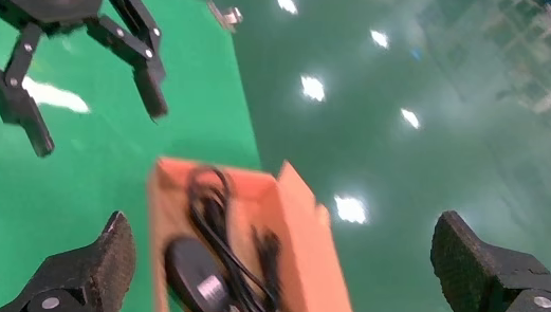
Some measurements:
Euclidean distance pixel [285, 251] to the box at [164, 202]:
18.4 cm
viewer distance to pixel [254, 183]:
68.0 cm
